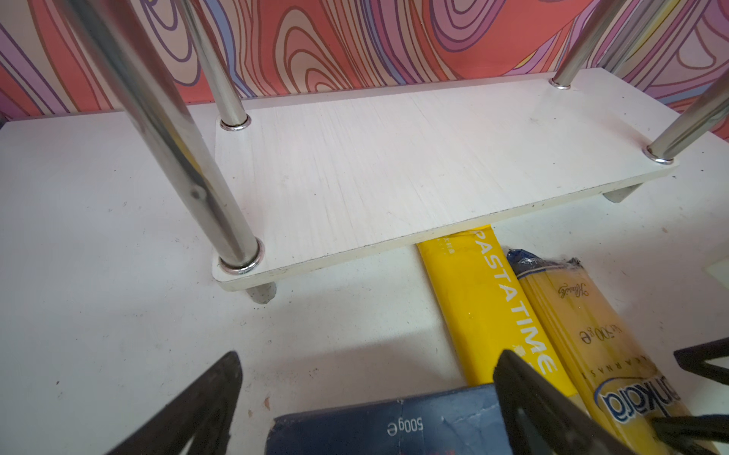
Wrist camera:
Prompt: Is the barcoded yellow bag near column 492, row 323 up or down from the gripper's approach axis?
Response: Down.

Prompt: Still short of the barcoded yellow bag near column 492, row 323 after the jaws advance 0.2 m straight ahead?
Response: No

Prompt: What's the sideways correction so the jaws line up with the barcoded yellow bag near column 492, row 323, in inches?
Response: 4.2 in right.

